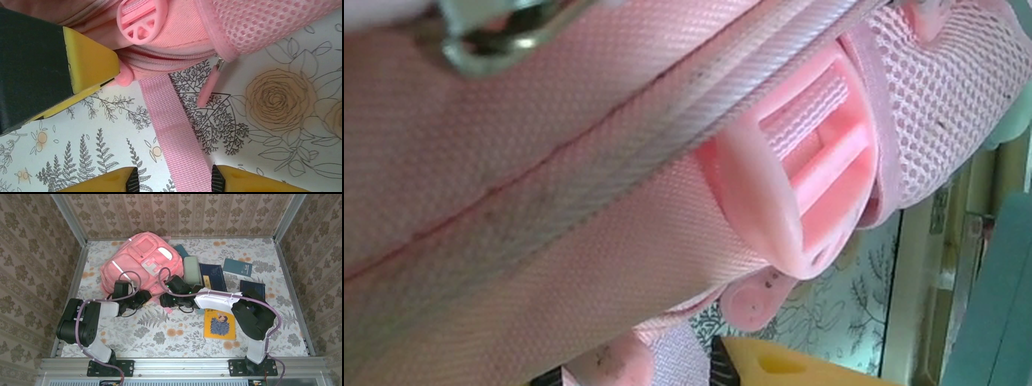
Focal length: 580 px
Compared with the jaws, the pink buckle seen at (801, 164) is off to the right.
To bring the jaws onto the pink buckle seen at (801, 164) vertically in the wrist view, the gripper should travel 2.7 centimeters up.
